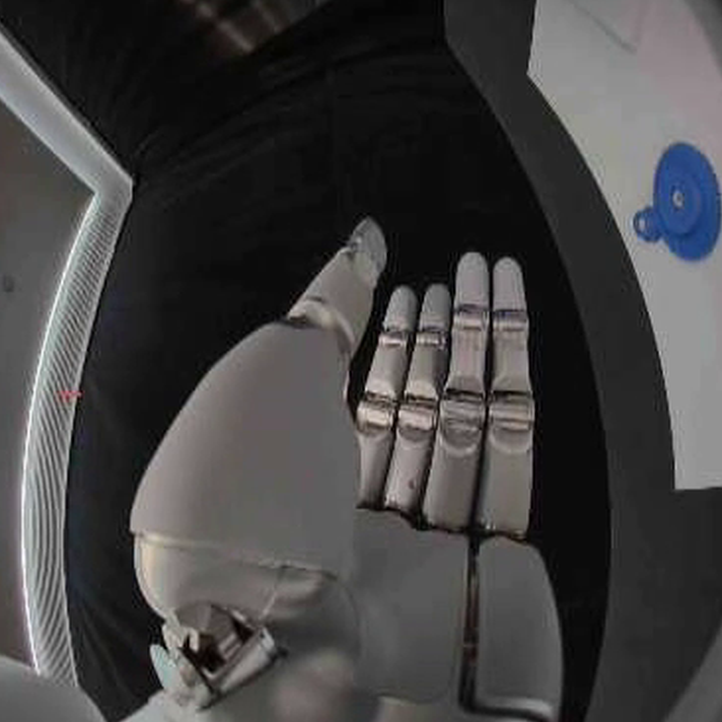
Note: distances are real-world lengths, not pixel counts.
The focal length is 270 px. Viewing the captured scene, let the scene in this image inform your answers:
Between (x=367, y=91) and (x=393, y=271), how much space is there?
67.3 cm

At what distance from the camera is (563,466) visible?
46.5cm

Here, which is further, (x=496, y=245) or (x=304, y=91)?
(x=304, y=91)

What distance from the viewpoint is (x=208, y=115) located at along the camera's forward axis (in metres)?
1.014

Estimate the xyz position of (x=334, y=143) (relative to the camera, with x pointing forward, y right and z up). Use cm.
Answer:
(82.6, -7.9, 61.1)

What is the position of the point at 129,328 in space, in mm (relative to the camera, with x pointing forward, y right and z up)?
(918, -1028, 114)

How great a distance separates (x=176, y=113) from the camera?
944mm

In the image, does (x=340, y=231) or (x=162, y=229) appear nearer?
(x=340, y=231)

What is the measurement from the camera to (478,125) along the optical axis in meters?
0.712

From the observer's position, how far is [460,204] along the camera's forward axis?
0.670 meters

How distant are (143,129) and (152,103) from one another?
170mm

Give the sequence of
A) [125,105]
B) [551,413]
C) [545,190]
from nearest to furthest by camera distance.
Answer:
1. [545,190]
2. [551,413]
3. [125,105]

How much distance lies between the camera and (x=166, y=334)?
838 millimetres

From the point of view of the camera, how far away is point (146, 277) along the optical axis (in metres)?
0.952

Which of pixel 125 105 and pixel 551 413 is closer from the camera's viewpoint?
pixel 551 413

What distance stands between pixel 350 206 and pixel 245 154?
0.581m

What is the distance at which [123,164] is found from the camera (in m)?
1.053

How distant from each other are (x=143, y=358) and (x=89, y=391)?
20.60 inches

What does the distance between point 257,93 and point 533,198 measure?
123.1cm

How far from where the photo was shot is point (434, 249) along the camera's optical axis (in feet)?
2.173

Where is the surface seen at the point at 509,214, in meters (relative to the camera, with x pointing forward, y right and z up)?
(0.632, 0.406, 0.308)

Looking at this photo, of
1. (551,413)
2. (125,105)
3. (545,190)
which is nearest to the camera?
(545,190)

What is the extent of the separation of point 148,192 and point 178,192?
357 millimetres
